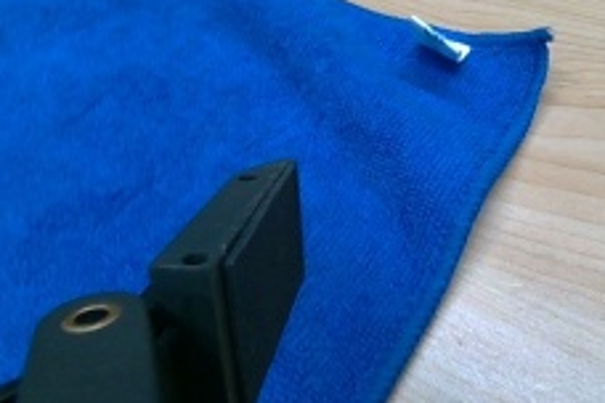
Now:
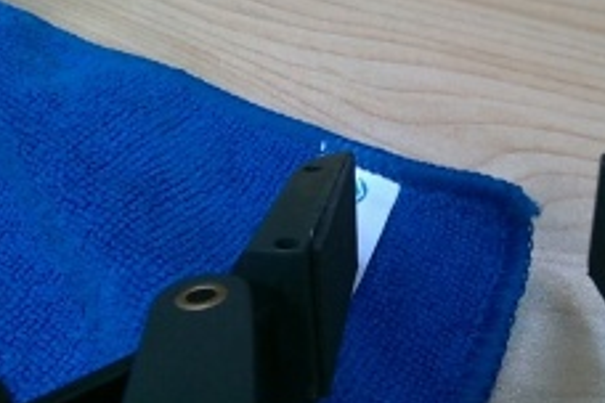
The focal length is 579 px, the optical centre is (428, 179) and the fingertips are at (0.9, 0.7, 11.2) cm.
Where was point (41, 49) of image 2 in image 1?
out of view
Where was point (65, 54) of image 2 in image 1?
out of view
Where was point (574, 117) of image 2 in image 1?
[568, 27]
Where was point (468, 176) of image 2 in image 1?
[512, 39]
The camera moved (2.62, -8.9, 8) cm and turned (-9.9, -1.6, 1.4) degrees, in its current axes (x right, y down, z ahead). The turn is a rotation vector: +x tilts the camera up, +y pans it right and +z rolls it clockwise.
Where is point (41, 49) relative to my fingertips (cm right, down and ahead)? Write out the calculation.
In image 1: out of view, so can't triangulate
Estimated depth ~ 14.5 cm
Right of the camera = (x - centre x) * depth / focal length = (41 - 428) * 14.5 / 579 = -9.7 cm
Down from the camera = (y - centre y) * depth / focal length = (49 - 179) * 14.5 / 579 = -3.3 cm
Offset = (right, down, depth) - fingertips = (-9.7, -3.3, 14.5) - (0.9, 0.7, 11.2) = (-10.6, -4.0, 3.3) cm
Would the fingertips close on that exact spot? no
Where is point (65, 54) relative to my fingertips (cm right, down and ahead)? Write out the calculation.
In image 1: out of view, so can't triangulate
Estimated depth ~ 14.5 cm
Right of the camera = (x - centre x) * depth / focal length = (65 - 428) * 14.5 / 579 = -9.1 cm
Down from the camera = (y - centre y) * depth / focal length = (54 - 179) * 14.5 / 579 = -3.1 cm
Offset = (right, down, depth) - fingertips = (-9.1, -3.1, 14.5) - (0.9, 0.7, 11.2) = (-10.0, -3.8, 3.3) cm
Would the fingertips close on that exact spot? no
